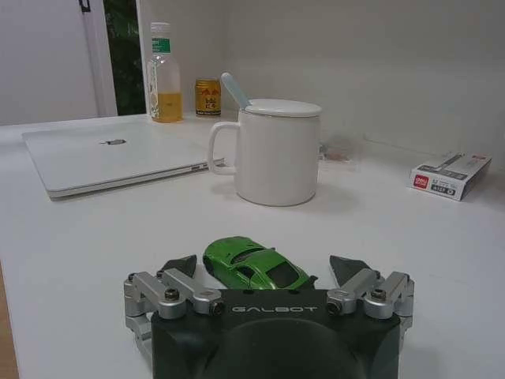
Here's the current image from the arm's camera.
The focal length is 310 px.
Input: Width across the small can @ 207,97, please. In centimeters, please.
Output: I'd say 6.1 centimeters.
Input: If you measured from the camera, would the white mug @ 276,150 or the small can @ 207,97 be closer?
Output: The white mug.
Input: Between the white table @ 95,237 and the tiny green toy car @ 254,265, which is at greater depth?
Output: The white table, it's more distant.
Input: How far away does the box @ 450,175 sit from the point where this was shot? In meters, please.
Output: The camera is 0.350 meters from the box @ 450,175.
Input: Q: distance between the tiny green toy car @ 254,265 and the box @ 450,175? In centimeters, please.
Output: Best guess: 28.8 centimeters.
